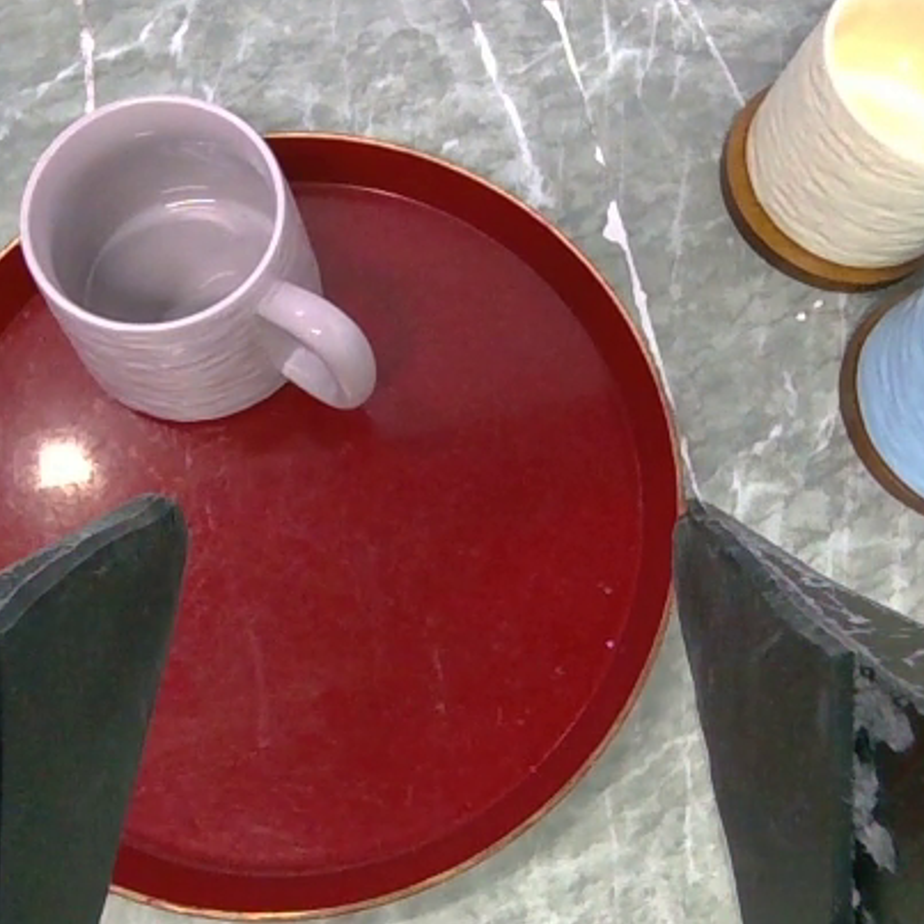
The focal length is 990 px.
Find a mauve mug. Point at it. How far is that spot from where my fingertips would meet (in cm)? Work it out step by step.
Where the fingertips would meet: pixel (424, 514), depth ≈ 14.9 cm
Mauve mug: pixel (166, 253), depth ≈ 42.1 cm
Ahead = object depth - fingertip depth = 42.1 - 14.9 = 27.2 cm
Right of the fingertips ≈ -12.1 cm
Down from the fingertips ≈ -7.9 cm
Straight-line distance = sqrt(ahead^2 + right^2 + down^2) = sqrt(27.2^2 + (-12.1)^2 + (-7.9)^2) = 30.8 cm
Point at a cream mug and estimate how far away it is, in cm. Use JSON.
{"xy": [909, 106], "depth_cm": 41.8}
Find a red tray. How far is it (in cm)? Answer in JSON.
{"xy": [416, 638], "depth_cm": 38.2}
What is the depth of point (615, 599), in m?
0.392
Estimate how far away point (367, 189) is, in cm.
43.8
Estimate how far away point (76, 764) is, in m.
0.108
